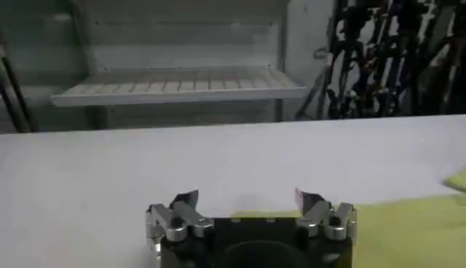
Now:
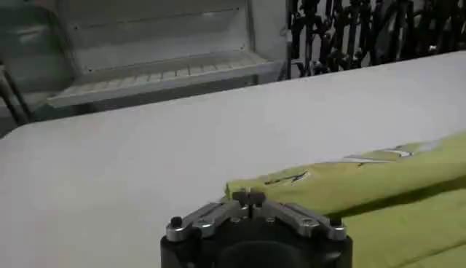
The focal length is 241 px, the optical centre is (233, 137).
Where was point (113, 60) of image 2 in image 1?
[131, 61]
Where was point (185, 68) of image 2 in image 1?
[205, 80]
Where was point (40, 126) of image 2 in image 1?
[14, 138]
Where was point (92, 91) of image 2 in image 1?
[99, 93]
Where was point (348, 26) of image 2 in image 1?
[391, 57]
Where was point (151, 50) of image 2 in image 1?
[172, 56]
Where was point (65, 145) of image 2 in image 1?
[29, 175]
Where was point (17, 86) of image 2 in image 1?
[15, 76]
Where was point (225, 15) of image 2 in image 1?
[256, 29]
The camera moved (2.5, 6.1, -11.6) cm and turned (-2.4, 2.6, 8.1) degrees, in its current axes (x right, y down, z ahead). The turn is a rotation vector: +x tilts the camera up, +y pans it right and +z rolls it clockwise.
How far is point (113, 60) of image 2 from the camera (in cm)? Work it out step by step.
Same point in image 1: (131, 61)
Lens distortion: small
Corrected for the turn = (131, 61) rotated by (2.4, -2.6, -8.1) degrees = (106, 65)
Parallax in x = 106 - 113 = -7 px, too small to triangulate
Estimated depth: about 120.1 cm
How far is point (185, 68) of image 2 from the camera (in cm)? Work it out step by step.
Same point in image 1: (205, 80)
Lens distortion: small
Corrected for the turn = (205, 80) rotated by (2.4, -2.6, -8.1) degrees = (185, 74)
Parallax in y = 74 - 68 = 6 px, too small to triangulate
Estimated depth: about 110.7 cm
